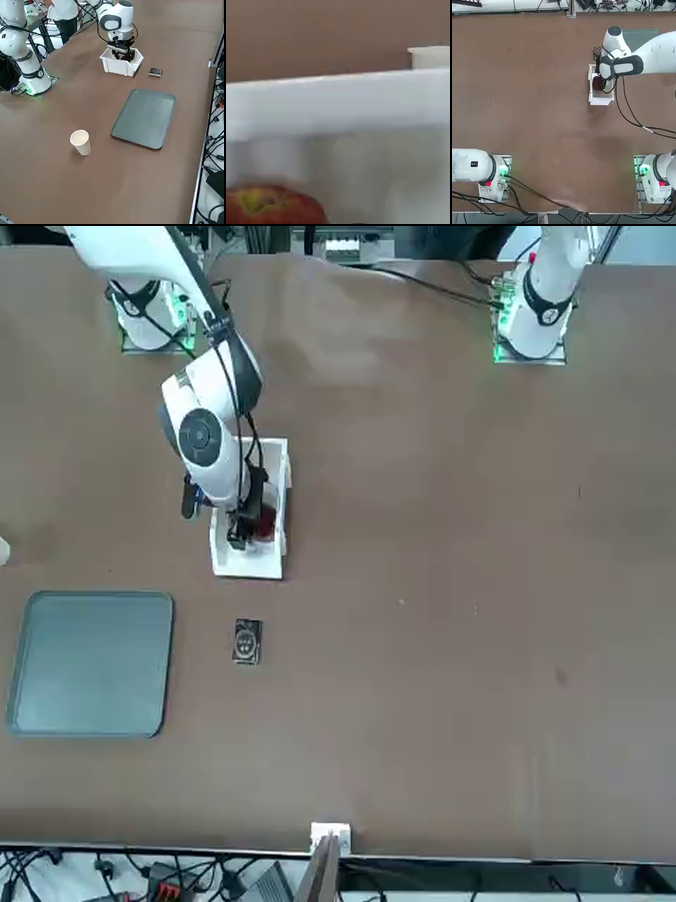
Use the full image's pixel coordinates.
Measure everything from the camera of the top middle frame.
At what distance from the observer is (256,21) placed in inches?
7.25

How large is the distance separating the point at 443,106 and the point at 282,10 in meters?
0.113

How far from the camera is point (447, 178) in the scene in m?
0.219

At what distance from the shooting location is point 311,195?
202 millimetres

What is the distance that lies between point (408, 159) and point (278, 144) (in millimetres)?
63

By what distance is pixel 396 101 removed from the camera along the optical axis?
0.290 feet

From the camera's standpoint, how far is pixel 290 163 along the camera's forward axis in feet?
0.649

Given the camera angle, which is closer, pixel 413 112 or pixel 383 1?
pixel 413 112

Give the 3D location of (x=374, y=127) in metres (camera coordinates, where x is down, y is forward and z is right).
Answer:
(0.003, 0.089, 0.007)

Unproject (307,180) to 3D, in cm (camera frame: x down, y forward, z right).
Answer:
(3.1, 20.1, -1.4)

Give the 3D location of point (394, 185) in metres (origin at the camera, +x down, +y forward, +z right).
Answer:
(0.034, 0.212, 0.026)

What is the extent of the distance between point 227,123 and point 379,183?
140 mm

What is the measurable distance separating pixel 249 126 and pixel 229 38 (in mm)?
111

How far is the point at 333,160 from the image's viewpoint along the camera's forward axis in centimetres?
20.3

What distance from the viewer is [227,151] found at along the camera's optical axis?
0.622 feet

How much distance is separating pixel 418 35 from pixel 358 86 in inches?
4.95

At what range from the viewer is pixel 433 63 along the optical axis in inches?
7.20

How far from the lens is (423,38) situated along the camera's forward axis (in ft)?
0.671

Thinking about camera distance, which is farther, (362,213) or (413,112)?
(362,213)

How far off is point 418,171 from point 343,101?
0.137 metres
